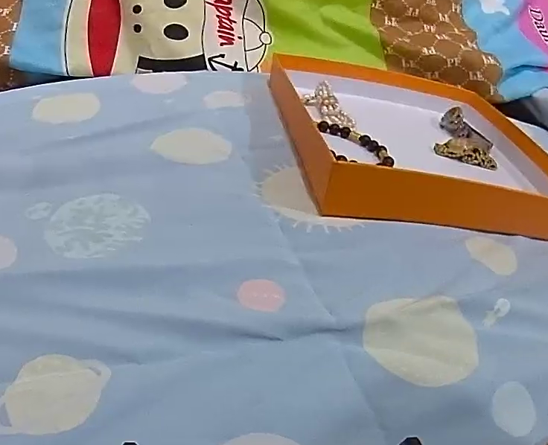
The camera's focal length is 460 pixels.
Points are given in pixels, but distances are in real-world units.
**distance point (x=350, y=278) and point (x=4, y=263)**
157mm

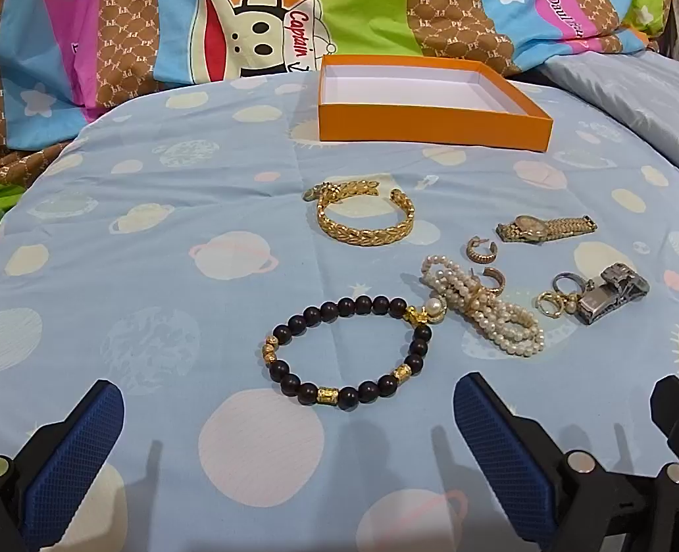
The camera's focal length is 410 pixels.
**distance point (x=539, y=256) and point (x=431, y=233)**
67mm

